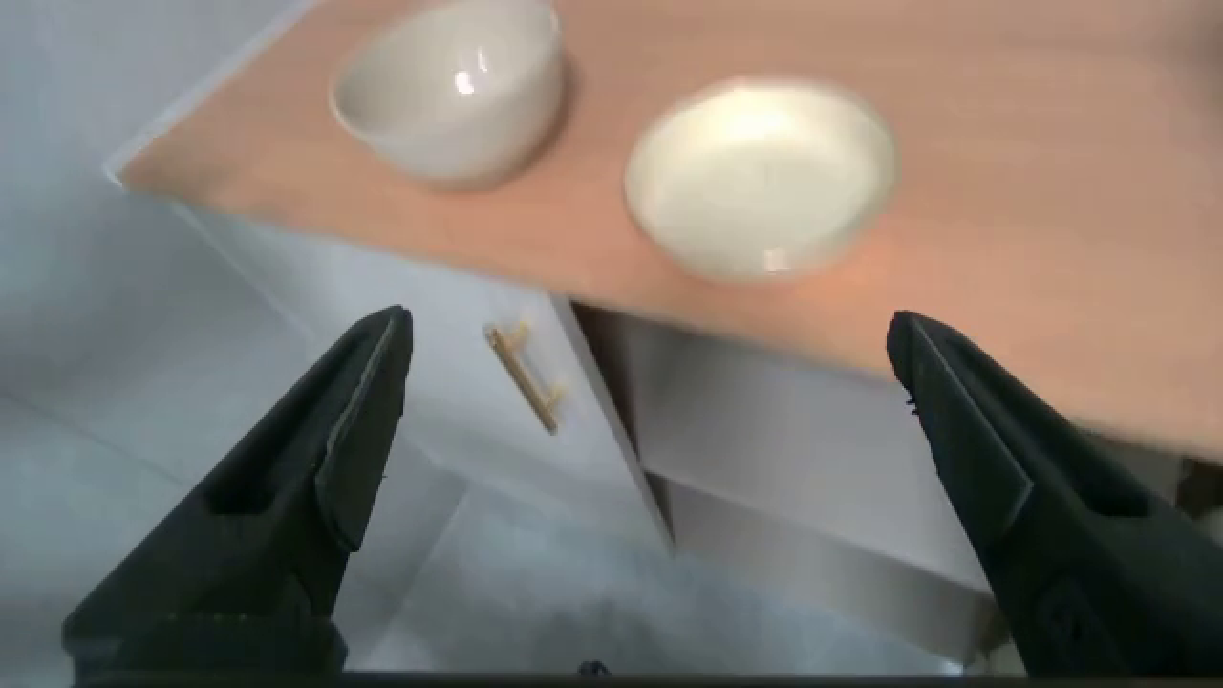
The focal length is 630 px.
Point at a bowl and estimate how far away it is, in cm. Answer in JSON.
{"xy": [450, 86], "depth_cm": 43.8}
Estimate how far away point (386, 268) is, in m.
0.472
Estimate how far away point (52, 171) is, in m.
0.501
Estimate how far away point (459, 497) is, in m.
1.111
